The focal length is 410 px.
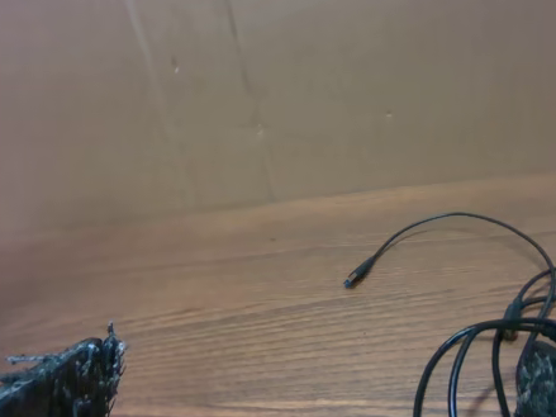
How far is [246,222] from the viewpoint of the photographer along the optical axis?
2.011 ft

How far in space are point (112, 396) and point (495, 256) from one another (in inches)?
15.93

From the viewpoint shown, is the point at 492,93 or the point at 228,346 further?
the point at 492,93

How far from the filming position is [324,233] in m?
0.528

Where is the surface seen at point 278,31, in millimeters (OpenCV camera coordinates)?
(1, -239, 556)

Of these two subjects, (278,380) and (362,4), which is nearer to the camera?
(278,380)

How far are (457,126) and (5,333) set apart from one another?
61.2 centimetres

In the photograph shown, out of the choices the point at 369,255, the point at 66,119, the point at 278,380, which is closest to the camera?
the point at 278,380

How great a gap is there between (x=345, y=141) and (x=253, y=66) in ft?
0.545

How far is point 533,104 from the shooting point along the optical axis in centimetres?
52.1

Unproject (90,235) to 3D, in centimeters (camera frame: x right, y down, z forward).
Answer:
(-30.1, 4.3, 69.9)

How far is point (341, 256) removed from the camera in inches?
18.57

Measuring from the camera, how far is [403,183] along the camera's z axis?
60.4 cm

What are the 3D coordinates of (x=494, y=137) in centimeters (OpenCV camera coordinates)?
(30.6, -10.0, 55.0)

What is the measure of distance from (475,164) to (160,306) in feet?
1.512

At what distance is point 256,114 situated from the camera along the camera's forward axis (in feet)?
1.999

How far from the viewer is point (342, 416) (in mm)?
284

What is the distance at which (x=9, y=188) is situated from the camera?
75.1cm

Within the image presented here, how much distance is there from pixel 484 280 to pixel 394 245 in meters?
0.114

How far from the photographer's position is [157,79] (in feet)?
2.029

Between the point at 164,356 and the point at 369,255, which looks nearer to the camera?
the point at 164,356

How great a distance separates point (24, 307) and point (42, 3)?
415mm

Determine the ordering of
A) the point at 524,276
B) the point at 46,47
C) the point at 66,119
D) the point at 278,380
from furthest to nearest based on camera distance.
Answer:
1. the point at 66,119
2. the point at 46,47
3. the point at 524,276
4. the point at 278,380
